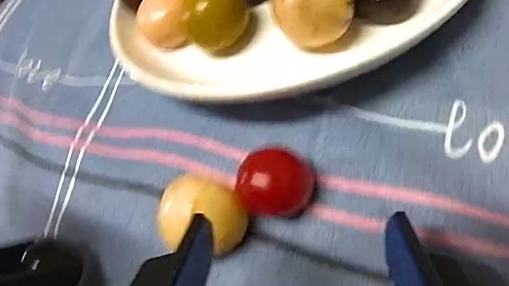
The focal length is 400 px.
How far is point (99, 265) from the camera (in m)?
0.184
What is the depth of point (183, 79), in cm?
21.3
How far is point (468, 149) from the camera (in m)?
0.156
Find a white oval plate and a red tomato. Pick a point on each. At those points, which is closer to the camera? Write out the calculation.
White oval plate: pixel (268, 68), depth: about 20.8 cm
Red tomato: pixel (275, 182), depth: about 15.3 cm
Compare the depths: 15.3 < 20.8
Answer: red tomato
